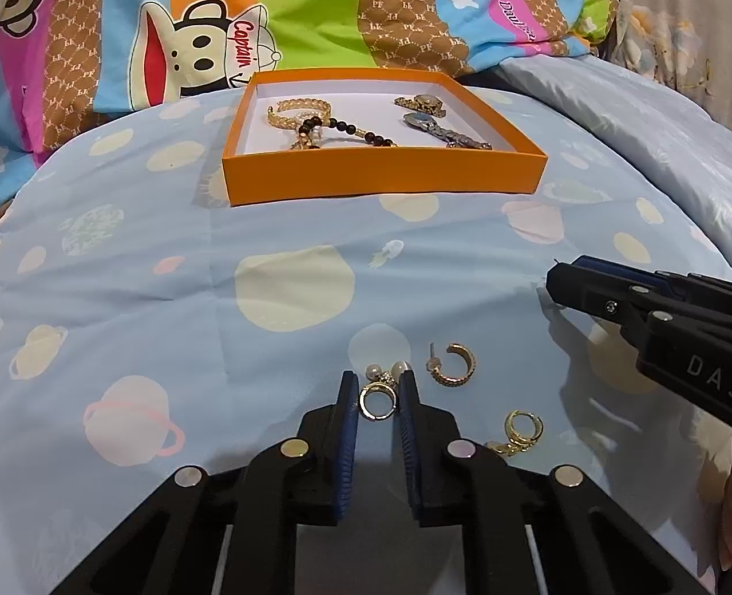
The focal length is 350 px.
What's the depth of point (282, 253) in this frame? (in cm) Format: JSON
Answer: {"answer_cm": 16.9}
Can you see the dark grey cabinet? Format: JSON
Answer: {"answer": false}
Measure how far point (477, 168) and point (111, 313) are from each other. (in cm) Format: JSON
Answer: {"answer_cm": 22.1}
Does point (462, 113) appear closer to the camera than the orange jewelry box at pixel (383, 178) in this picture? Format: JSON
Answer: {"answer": false}
